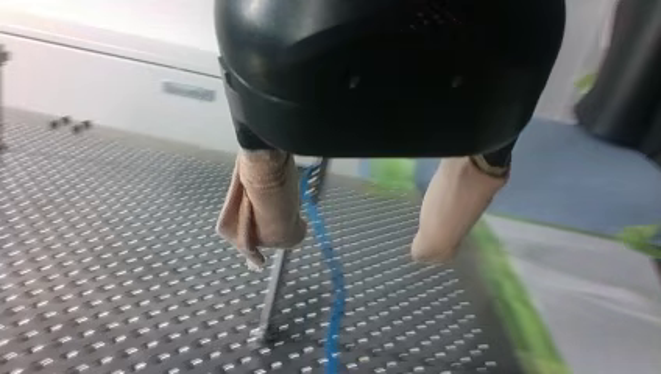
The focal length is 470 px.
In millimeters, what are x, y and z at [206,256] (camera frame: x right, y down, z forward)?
(-115, 48, 420)

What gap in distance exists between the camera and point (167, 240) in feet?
1.411

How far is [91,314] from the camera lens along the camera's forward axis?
0.322 metres

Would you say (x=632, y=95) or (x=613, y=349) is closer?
(x=613, y=349)

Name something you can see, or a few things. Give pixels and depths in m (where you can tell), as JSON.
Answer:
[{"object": "thin metal post", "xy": [273, 301], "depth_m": 0.324}, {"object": "blue cable", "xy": [332, 273]}]

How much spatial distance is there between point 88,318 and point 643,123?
1169 mm

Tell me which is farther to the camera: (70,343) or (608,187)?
(608,187)

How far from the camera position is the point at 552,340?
0.420 metres

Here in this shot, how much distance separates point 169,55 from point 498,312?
0.976 meters

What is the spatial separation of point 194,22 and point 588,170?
3.315ft

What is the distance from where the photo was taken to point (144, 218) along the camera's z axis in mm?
458

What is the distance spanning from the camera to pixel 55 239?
0.393 metres

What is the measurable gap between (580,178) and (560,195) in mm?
116

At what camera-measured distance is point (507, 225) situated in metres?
0.672

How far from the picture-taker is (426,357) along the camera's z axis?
353 mm

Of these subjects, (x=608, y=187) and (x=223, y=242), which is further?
(x=608, y=187)

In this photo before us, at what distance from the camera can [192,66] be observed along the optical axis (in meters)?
1.091

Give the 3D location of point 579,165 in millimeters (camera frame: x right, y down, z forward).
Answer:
(491, -72, 960)
